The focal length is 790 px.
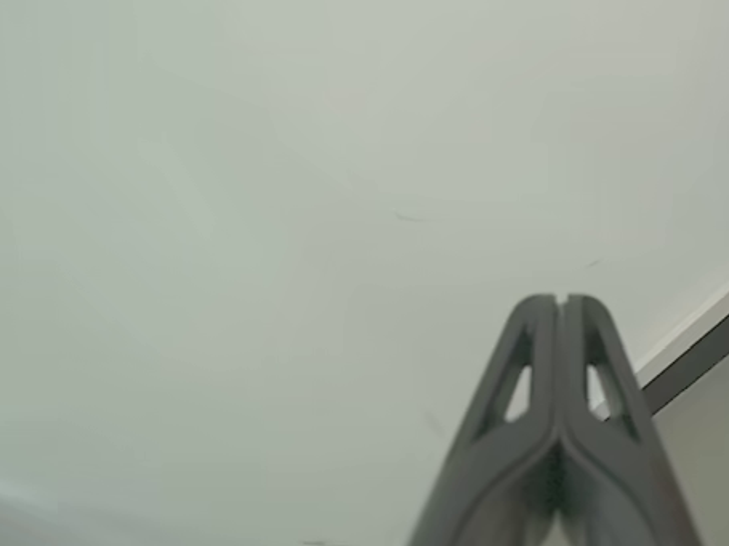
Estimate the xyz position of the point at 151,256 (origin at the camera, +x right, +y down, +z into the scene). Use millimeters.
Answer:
(-204, -16, 851)

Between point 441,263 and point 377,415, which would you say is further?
point 377,415

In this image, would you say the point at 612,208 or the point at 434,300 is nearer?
the point at 612,208

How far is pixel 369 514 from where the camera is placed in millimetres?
1023

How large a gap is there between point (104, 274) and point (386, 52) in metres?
0.38

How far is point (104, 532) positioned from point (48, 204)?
0.48 m

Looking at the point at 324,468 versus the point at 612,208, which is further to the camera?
the point at 324,468

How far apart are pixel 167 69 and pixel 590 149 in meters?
0.37

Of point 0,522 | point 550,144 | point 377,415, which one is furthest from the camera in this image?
point 0,522

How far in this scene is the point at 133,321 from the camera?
0.90m

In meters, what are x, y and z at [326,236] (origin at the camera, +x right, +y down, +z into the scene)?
(-0.036, -0.036, 0.804)

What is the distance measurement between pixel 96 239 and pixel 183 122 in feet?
0.54

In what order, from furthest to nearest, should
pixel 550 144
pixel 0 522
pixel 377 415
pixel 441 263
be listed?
1. pixel 0 522
2. pixel 377 415
3. pixel 441 263
4. pixel 550 144

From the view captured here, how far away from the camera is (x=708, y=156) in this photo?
26.95 inches

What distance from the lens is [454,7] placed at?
0.66 meters

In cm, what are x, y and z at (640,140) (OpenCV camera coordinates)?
(24.7, -12.3, 68.8)

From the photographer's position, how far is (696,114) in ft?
2.18

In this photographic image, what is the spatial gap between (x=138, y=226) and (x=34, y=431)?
33.4 centimetres

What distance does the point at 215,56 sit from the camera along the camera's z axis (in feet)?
2.37

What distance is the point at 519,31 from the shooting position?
2.151 ft

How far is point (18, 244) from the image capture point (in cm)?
86.8

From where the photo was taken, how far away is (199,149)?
77.4cm

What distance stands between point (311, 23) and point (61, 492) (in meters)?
0.69
